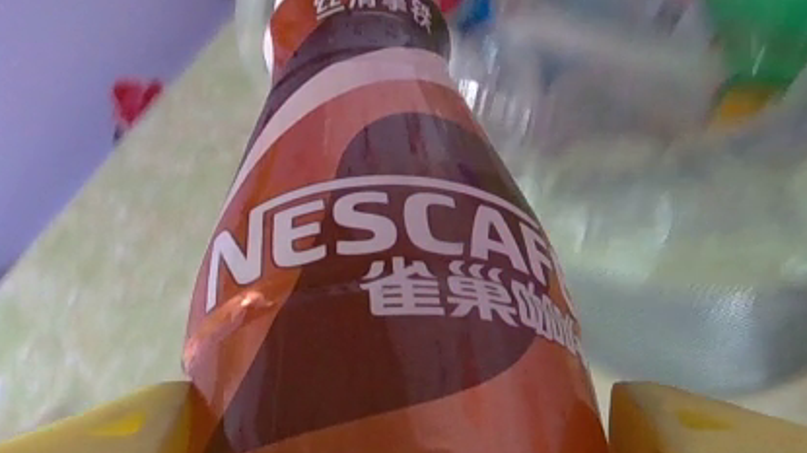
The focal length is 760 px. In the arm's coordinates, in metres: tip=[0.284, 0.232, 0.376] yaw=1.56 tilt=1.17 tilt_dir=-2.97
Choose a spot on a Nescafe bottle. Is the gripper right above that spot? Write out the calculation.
Nescafe bottle: pixel (356, 238)
Where the gripper would land: (414, 418)
Error right in the picture: about 0.002 m
Error up in the picture: about 0.013 m
Picture right, in the arm's axes = (cos(yaw), sin(yaw)) = (cos(1.56), sin(1.56)) = (0.011, 1.000)
Picture up, in the arm's axes = (-sin(yaw), cos(yaw)) = (-1.000, 0.011)
Move = error right * picture right + error up * picture up = 0.002 * (0.011, 1.000) + 0.013 * (-1.000, 0.011) = (-0.013, 0.002) m
Goal = tip + move = (0.284, 0.232) + (-0.013, 0.002) = (0.271, 0.234) m
Length of the move = sqrt((-0.013)^2 + 0.002^2) = 0.013 m
Lined up (within 0.02 m)? 0.013 < 0.02, so yes
